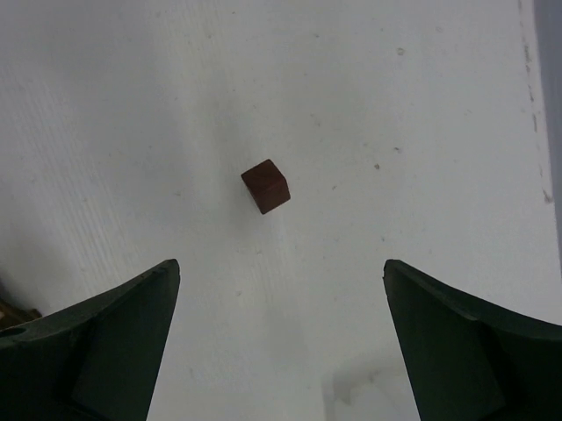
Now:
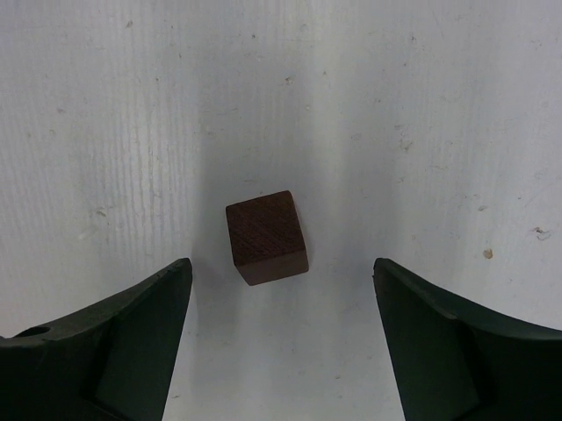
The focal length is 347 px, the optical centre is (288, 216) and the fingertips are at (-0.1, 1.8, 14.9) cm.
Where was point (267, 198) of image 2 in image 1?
[260, 165]
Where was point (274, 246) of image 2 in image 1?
[267, 181]
